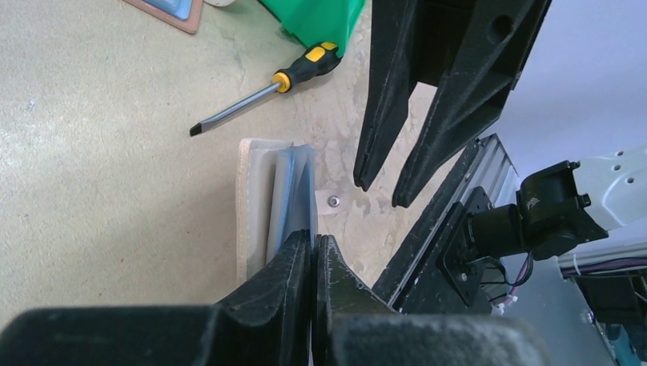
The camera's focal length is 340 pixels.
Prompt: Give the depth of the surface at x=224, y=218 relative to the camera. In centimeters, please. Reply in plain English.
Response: The camera sees the surface at x=224, y=218 at a depth of 24.1 cm.

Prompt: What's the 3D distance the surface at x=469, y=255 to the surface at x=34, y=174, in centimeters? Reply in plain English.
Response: Taking depth into account, the surface at x=469, y=255 and the surface at x=34, y=174 are 42.3 cm apart.

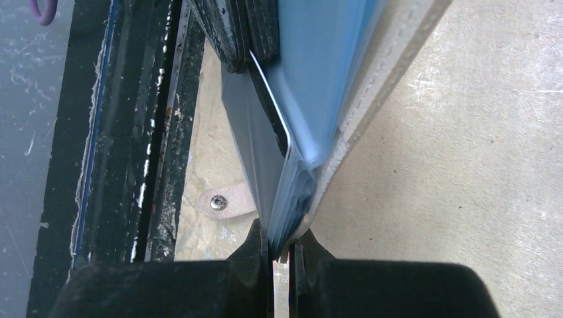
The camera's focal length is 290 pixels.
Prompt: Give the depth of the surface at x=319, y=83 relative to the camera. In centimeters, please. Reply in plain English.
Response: The camera sees the surface at x=319, y=83 at a depth of 7.1 cm.

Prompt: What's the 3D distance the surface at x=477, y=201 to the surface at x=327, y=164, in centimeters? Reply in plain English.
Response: Taking depth into account, the surface at x=477, y=201 and the surface at x=327, y=164 are 11.2 cm apart.

